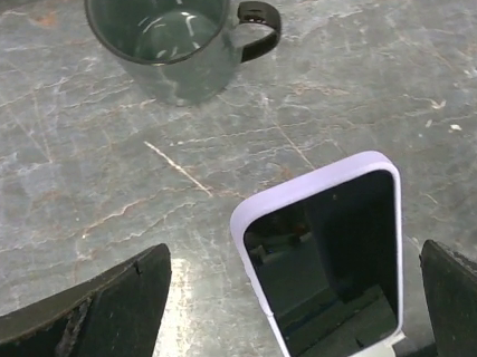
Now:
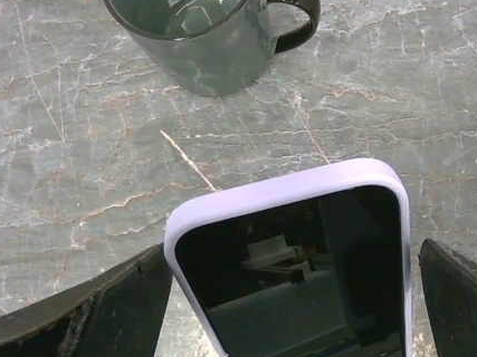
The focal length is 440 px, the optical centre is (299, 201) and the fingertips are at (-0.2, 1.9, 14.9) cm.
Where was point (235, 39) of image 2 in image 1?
[211, 57]
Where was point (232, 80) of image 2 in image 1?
[206, 90]
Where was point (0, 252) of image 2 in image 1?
[7, 274]
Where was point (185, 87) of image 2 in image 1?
[162, 100]
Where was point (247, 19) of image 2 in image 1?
[223, 39]
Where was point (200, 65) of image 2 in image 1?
[183, 82]
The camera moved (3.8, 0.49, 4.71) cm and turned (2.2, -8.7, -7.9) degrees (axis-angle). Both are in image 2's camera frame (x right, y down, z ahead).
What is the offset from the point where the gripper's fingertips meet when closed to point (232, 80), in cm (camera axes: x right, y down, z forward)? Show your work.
In image 1: (206, 90)
Lens distortion: small
Without the rotation = (206, 90) rotated by (-2.2, 8.7, 7.9) degrees = (289, 103)
Disparity in x = 289 − 232 = 57 px
Pixels from centre = 289 − 299 = -10 px
Depth = (focal length × move right − pixels from centre × move ahead) ÷ disparity = (440 × 3.8 − (-10) × 4.71) ÷ 57 = (1672 − (-47.1)) ÷ 57 = 1719.1 ÷ 57 = 30.2 cm
Right of the camera = (x − centre x) × depth ÷ focal length = (232 − 299) × 30.2 ÷ 440 = -4.6 cm
Down from the camera = (y − centre y) × depth ÷ focal length = (80 − 201) × 30.2 ÷ 440 = -8.3 cm
From the fingertips = (right, down, depth) − fingertips = (-4.6, -8.3, 30.2) − (-0.2, 1.9, 14.9) = (-4.4, -10.2, 15.3) cm
Between the fingers? no
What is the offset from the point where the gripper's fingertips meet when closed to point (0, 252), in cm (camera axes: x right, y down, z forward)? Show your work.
In image 1: (7, 274)
Lens distortion: small
Without the rotation = (7, 274) rotated by (-2.2, 8.7, 7.9) degrees = (86, 251)
Disparity in x = 86 − 0 = 86 px
Pixels from centre = 86 − 299 = -213 px
Depth = (focal length × move right − pixels from centre × move ahead) ÷ disparity = (440 × 3.8 − (-213) × 4.71) ÷ 86 = (1672 − (-1003.23)) ÷ 86 = 2675.23 ÷ 86 = 31.1 cm
Right of the camera ≈ -21.5 cm
Down from the camera ≈ 3.7 cm
From the fingertips = (right, down, depth) − fingertips = (-21.5, 3.7, 31.1) − (-0.2, 1.9, 14.9) = (-21.3, 1.8, 16.2) cm
Between the fingers? no
